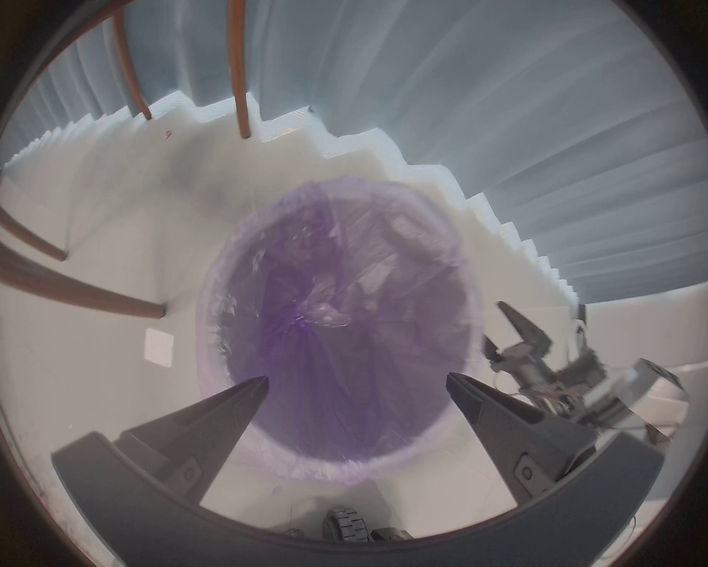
Input: Estimate depth: pixel (395, 158).
Output: 506 millimetres
Input: Give me the depth of pixel (339, 134).
Output: 403 millimetres
Input: How far is pixel (499, 170) from me, looking through this camera?
Output: 412 millimetres
Input: Depth estimate for pixel (300, 170), please.
Output: 415 millimetres
Input: Depth estimate for pixel (212, 200), please.
Output: 341 millimetres
Input: Can you tell if pixel (351, 165) is closer to the camera than pixel (470, 257)? Answer yes or no.
Output: Yes
